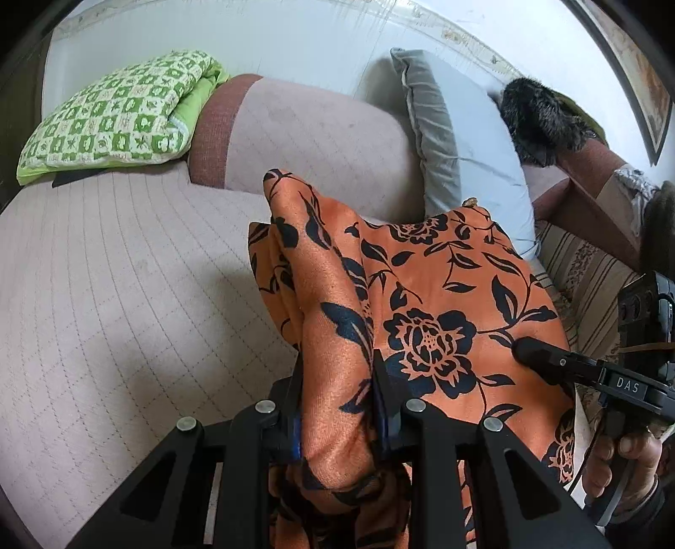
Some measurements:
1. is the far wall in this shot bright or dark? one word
Bright
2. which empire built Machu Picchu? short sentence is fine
The Inca Empire built Machu Picchu in the 15th century.
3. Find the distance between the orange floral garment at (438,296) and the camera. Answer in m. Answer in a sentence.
As far as I can tell, the orange floral garment at (438,296) is 0.189 m from the camera.
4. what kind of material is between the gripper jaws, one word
Fabric
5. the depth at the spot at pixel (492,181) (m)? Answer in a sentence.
The spot at pixel (492,181) is at a depth of 0.496 m.
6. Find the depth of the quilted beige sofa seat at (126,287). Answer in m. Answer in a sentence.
Measured from the camera, the quilted beige sofa seat at (126,287) is 0.250 m away.
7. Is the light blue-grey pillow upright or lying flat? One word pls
Upright
